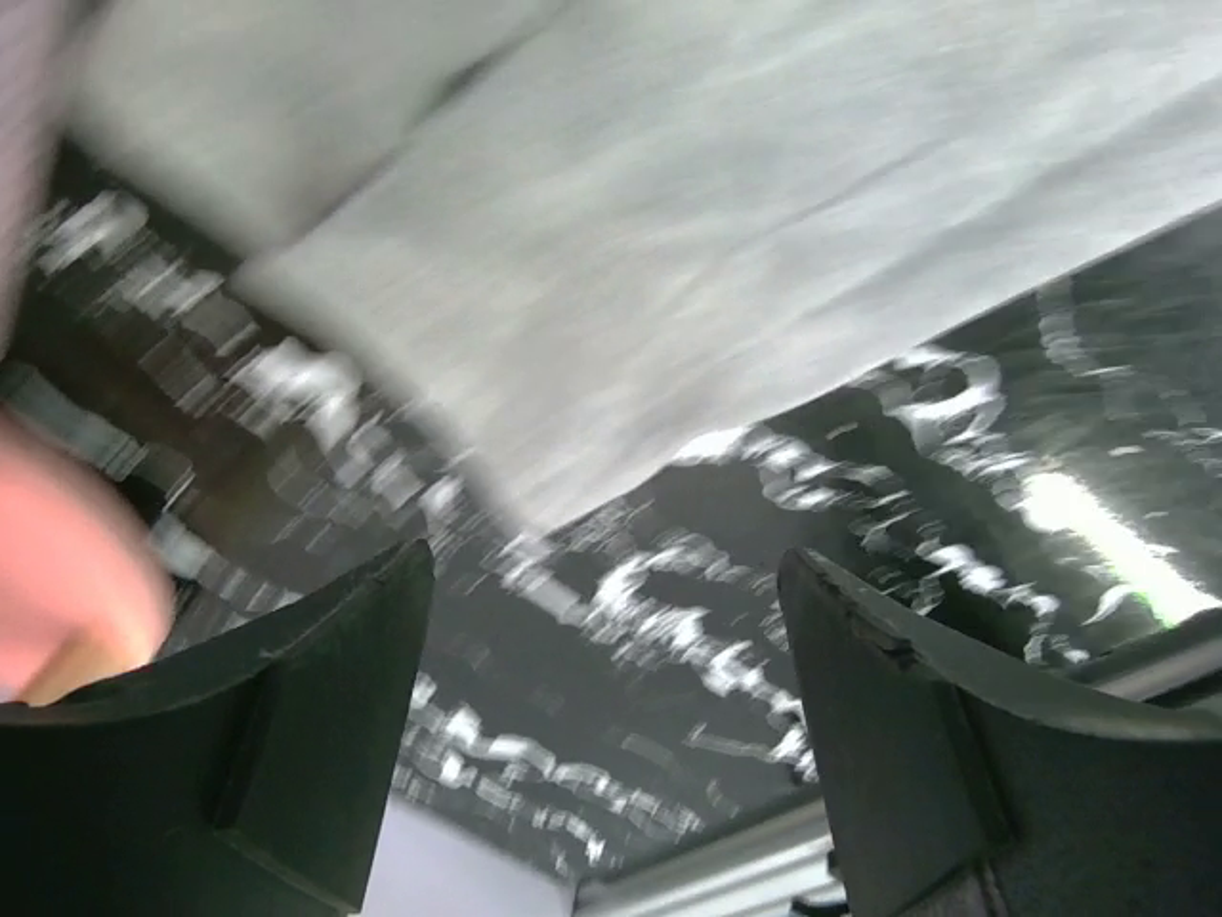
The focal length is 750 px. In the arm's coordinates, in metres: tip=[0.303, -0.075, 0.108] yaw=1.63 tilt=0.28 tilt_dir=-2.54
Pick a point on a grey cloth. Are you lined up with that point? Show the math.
Grey cloth: pixel (690, 211)
Spot straight below the gripper: (655, 343)
Gap right in the picture ~ 0.008 m
Gap up in the picture ~ 0.041 m
Picture right, in the arm's axes = (cos(yaw), sin(yaw)) = (cos(1.63), sin(1.63)) = (-0.059, 0.998)
Picture up, in the arm's axes = (-sin(yaw), cos(yaw)) = (-0.998, -0.059)
Move = gap right * picture right + gap up * picture up = 0.008 * (-0.059, 0.998) + 0.041 * (-0.998, -0.059) = (-0.041, 0.006) m
New position = tip + move = (0.303, -0.075) + (-0.041, 0.006) = (0.262, -0.069) m
Distance to move = sqrt((-0.041)**2 + 0.006**2) = 0.041 m
Lined up (within 0.02 m)? 0.041 >= 0.02, so no
